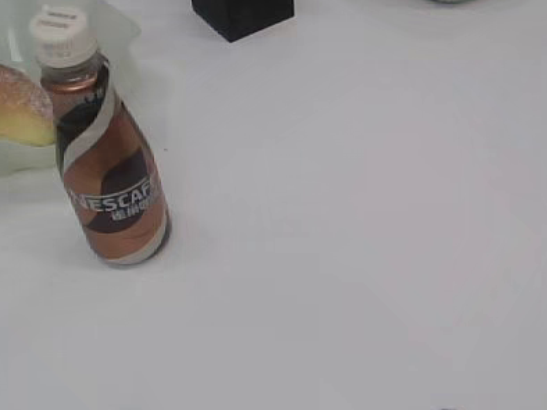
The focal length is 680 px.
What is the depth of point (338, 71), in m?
0.584
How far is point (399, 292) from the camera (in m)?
0.436
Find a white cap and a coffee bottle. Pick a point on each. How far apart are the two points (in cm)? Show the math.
White cap: at (67, 43), depth ≈ 34.5 cm
Coffee bottle: at (103, 154), depth ≈ 39.3 cm
Difference across the image ≈ 4.7 cm
Depth difference = 39.3 - 34.5 = 4.8 cm
Straight-line distance = sqrt(difference across the image^2 + depth difference^2) = sqrt(4.7^2 + 4.8^2) = 6.7 cm
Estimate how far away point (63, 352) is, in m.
0.425
